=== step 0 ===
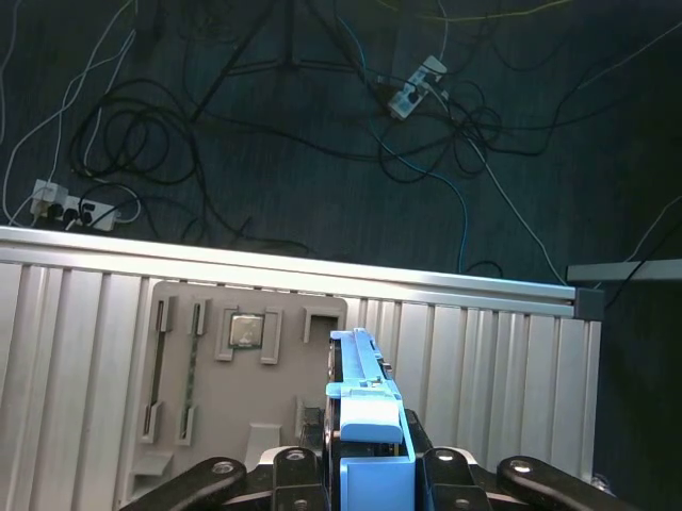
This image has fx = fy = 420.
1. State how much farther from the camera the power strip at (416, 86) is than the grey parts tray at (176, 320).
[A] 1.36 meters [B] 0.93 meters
[B]
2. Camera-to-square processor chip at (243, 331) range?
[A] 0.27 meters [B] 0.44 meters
[B]
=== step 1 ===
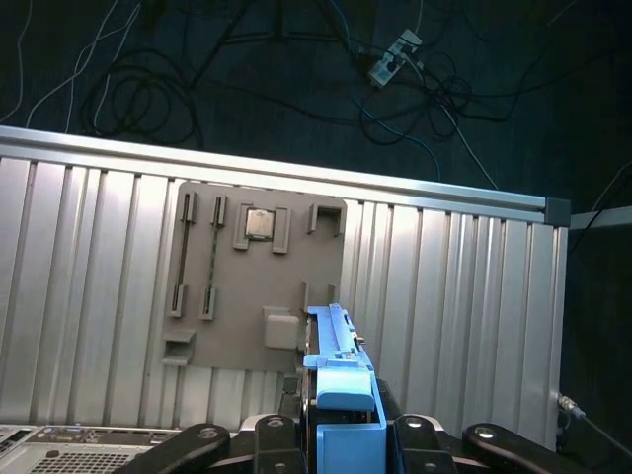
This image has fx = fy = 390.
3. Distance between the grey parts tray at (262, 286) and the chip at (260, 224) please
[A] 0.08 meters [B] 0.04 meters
[A]
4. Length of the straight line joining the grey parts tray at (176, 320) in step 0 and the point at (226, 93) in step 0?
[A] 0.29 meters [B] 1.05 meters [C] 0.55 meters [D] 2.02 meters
[B]
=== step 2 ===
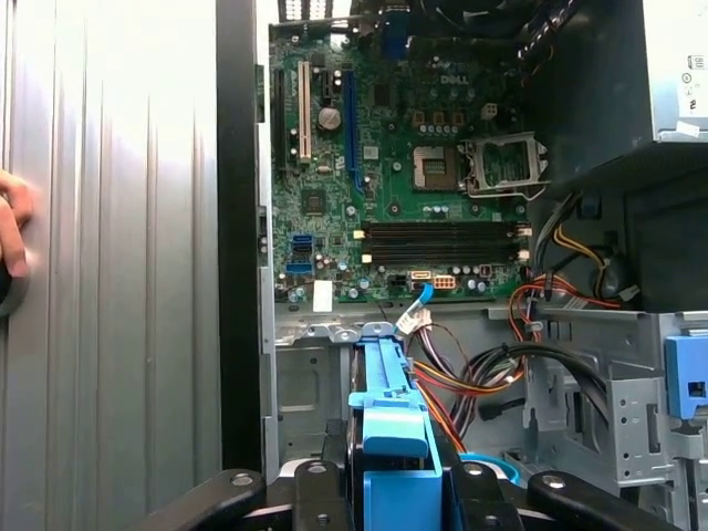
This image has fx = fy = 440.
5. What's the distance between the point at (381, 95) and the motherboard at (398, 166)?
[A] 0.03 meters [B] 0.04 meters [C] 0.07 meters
[C]
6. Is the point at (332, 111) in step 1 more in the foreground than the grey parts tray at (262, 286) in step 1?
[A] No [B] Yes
[A]
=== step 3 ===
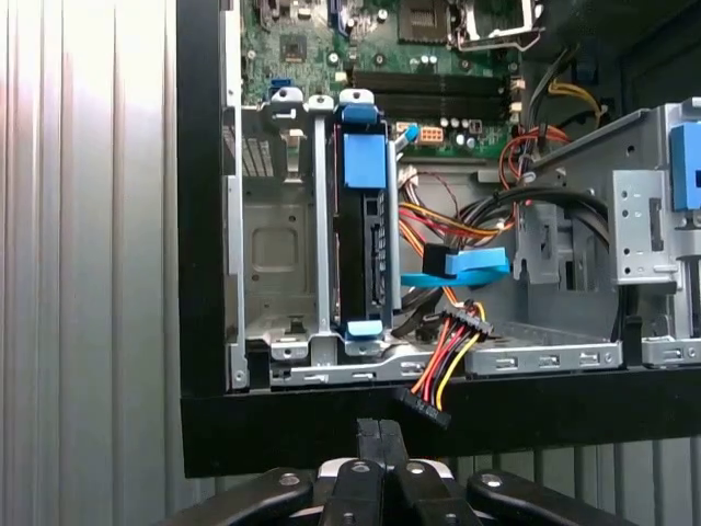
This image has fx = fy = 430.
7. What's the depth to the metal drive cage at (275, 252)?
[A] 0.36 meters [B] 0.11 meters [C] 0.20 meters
[A]
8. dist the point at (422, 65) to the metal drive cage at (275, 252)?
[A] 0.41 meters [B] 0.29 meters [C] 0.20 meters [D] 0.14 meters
[C]
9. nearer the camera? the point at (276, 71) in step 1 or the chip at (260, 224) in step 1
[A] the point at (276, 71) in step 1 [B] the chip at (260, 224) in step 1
[B]
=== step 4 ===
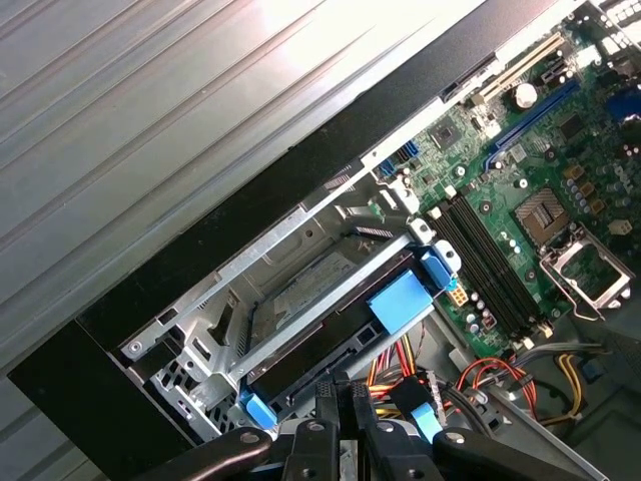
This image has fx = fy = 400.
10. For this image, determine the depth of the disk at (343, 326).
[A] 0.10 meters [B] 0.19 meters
[B]
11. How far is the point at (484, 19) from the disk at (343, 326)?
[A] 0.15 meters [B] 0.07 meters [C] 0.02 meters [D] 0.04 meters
[A]
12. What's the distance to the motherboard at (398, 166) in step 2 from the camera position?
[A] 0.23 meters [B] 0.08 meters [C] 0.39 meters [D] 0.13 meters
[C]
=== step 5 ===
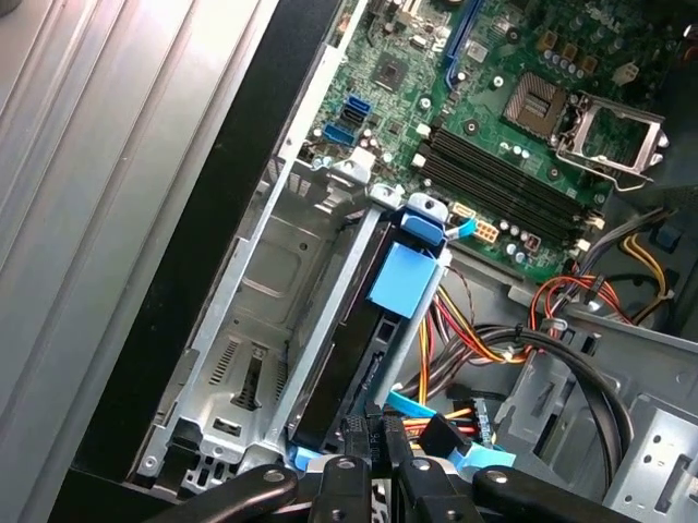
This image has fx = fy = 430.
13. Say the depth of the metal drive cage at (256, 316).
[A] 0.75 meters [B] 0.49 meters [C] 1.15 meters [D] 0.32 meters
[D]
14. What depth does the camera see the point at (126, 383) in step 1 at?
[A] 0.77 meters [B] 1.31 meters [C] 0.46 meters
[C]
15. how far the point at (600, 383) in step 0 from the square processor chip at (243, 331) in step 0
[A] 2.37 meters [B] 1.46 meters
[B]
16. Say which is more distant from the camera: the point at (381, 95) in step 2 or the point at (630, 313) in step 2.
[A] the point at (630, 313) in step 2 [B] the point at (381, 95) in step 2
[B]
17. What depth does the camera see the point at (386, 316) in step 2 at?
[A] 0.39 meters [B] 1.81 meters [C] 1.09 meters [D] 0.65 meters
[A]
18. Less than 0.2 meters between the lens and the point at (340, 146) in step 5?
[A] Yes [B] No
[B]
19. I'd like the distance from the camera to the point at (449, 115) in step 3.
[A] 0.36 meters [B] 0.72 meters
[A]
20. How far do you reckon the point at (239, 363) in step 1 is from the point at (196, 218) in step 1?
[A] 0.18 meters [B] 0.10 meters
[A]
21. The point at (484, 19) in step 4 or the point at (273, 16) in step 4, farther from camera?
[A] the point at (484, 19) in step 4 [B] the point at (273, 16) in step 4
[B]
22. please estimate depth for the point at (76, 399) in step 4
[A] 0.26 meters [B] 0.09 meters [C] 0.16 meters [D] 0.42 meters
[C]
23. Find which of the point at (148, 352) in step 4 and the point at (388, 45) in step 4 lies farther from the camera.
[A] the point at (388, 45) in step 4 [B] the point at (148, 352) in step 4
[A]
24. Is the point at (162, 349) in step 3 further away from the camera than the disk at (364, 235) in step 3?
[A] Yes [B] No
[A]
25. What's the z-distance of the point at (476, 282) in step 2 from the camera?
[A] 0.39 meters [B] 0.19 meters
[A]
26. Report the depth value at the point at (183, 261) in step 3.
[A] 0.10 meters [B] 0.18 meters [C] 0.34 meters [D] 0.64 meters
[B]
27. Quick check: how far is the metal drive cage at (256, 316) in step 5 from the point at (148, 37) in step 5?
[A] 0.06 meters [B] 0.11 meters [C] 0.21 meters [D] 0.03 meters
[C]
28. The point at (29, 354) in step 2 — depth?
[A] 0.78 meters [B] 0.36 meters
[B]
